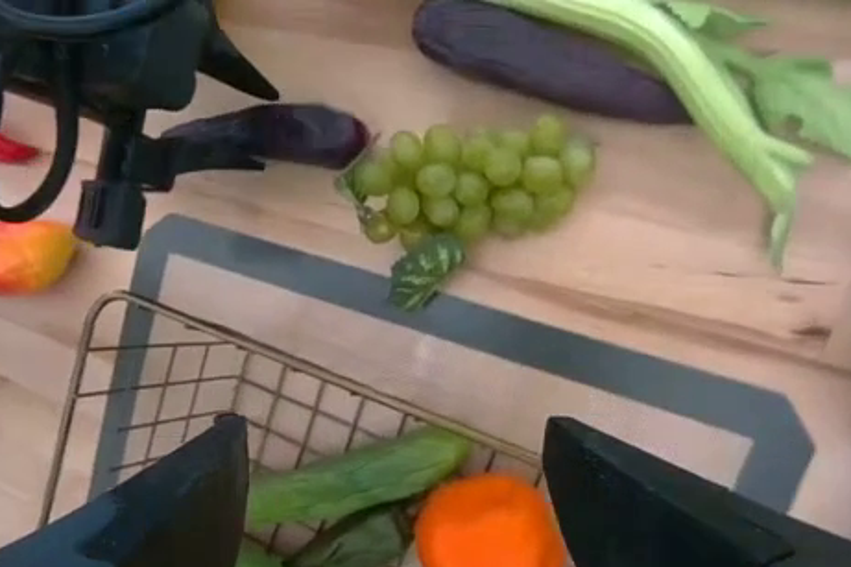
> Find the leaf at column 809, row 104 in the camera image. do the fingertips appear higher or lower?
lower
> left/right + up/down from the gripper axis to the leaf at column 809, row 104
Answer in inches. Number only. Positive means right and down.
8.1, -2.4
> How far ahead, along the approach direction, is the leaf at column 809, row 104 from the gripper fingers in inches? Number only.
8.1
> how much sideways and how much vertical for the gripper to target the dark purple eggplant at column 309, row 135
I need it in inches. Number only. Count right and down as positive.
-1.4, -1.7
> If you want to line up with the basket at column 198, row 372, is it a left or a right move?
left
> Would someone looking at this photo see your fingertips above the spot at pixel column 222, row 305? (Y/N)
N
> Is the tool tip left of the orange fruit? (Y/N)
Y
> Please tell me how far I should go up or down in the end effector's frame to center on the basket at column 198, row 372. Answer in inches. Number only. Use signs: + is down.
4.5
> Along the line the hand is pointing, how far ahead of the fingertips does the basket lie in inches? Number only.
11.3
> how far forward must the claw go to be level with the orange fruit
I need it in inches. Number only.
5.6
